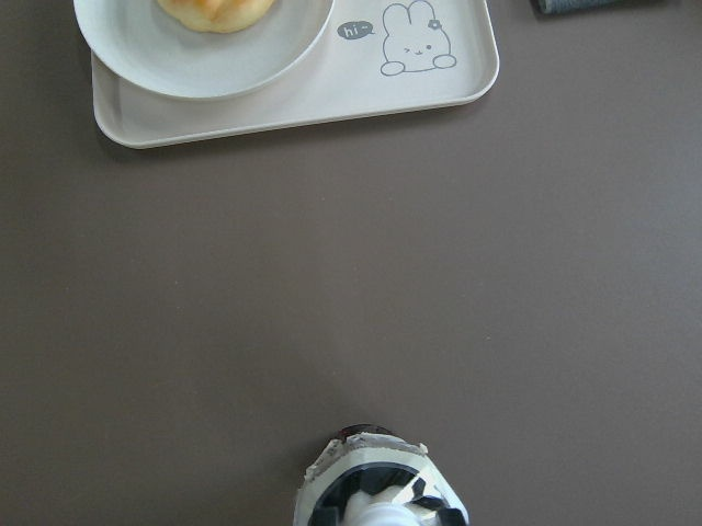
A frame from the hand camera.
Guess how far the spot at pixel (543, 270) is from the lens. Approximately 368 mm.
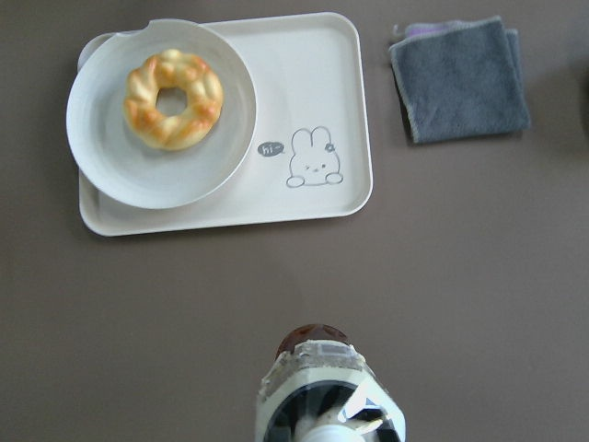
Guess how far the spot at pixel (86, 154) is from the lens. Approximately 444 mm.
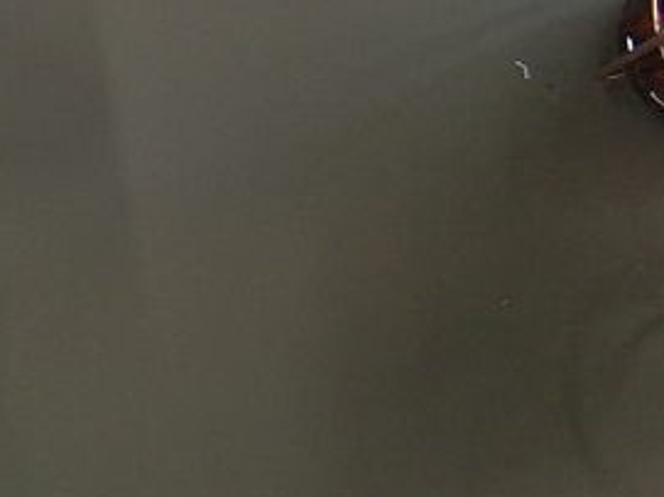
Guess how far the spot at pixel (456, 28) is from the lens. Approximately 441 mm.
